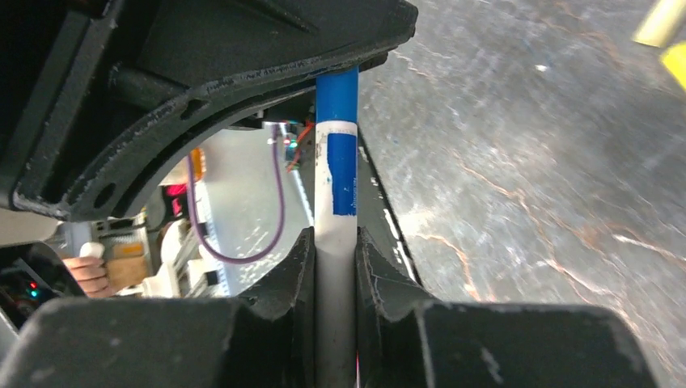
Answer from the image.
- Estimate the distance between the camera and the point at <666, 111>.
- It's roughly 17.3 centimeters from the lens.
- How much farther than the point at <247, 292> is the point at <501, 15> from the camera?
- My estimate is 15.0 centimeters.
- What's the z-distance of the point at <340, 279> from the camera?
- The point at <340, 279> sits about 11.3 centimeters away.
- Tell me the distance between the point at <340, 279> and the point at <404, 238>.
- I'd say 21.3 centimeters.
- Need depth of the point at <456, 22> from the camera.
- Close to 26.0 centimeters.
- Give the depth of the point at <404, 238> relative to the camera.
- About 31.8 centimeters from the camera.
